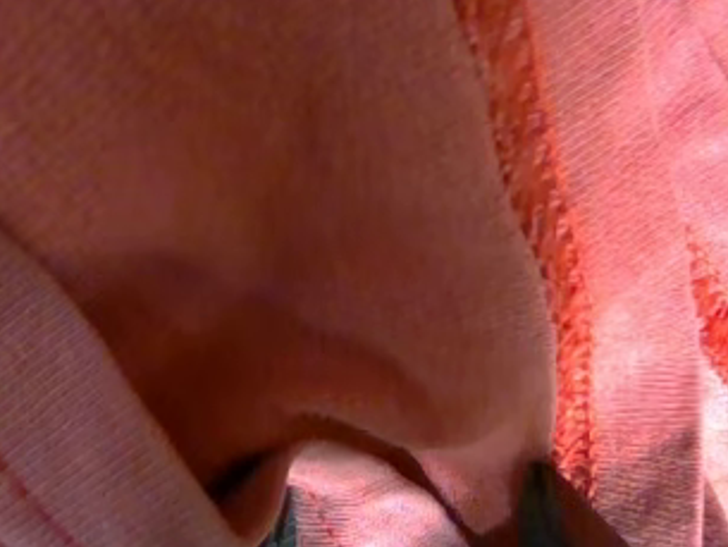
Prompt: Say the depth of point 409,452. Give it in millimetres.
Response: 86 millimetres.

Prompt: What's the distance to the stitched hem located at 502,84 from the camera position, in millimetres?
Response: 71 millimetres.

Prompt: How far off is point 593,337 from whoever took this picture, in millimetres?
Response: 86 millimetres.

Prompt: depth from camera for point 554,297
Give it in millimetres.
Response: 82 millimetres.

